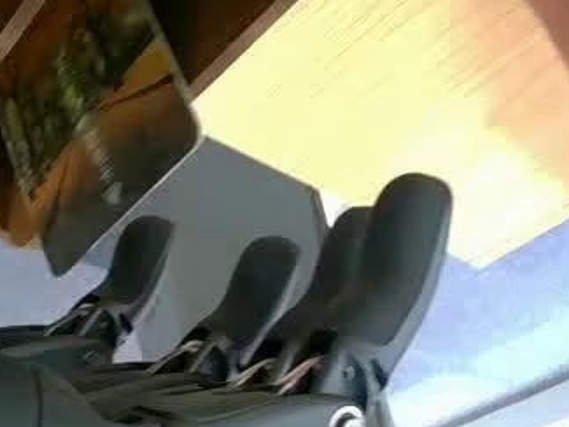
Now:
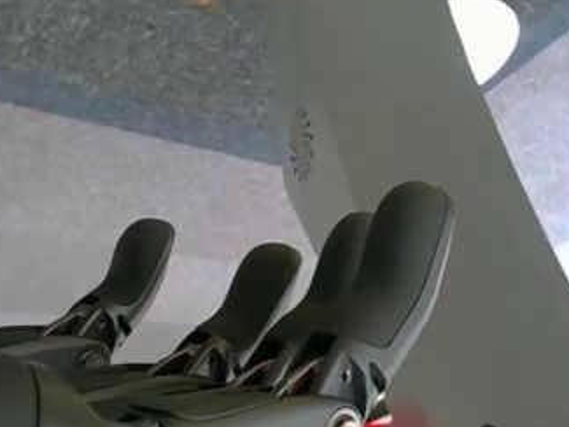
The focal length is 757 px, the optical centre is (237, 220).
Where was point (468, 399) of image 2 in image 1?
out of view
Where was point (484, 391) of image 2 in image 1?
out of view
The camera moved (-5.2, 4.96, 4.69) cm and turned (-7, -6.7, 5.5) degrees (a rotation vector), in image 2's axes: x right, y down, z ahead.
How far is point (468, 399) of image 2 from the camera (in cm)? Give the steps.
Match in image 1: out of view, so can't triangulate
Estimated depth ≈ 49.9 cm
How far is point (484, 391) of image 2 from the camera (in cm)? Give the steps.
Match in image 1: out of view, so can't triangulate
Estimated depth ≈ 50.3 cm
